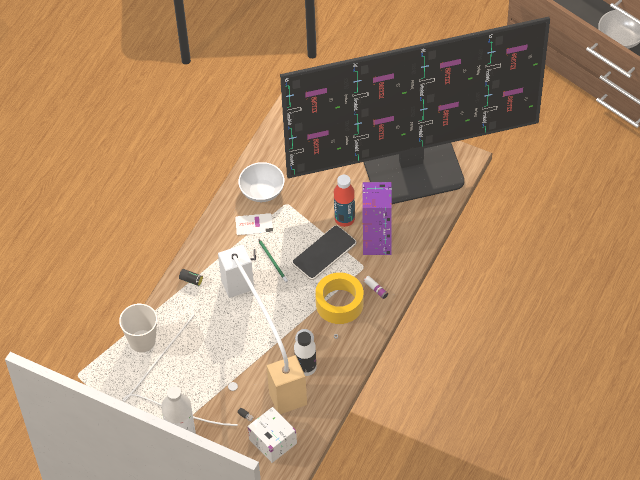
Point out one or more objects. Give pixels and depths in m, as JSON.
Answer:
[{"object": "card", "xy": [254, 224], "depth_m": 4.630}]

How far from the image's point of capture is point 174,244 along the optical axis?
5.518m

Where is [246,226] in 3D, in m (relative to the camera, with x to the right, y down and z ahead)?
(-0.174, -0.032, 4.627)

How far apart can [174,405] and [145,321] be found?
331 millimetres

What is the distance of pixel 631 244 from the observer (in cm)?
547.9

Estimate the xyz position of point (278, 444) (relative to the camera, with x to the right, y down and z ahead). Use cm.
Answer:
(-9.0, 44.3, 423.4)

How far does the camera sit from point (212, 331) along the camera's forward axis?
14.658ft

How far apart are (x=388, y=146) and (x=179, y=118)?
51.70 inches

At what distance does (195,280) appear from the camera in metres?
4.520

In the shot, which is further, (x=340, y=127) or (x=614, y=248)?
(x=614, y=248)

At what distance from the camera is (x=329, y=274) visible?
14.729 ft

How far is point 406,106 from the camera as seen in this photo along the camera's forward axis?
448.7cm

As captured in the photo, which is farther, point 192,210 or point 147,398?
point 192,210

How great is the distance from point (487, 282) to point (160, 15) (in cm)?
137.5

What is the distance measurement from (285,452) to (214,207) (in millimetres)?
683

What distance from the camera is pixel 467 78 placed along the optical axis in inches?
175.54

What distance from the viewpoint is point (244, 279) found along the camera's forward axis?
447.7 centimetres
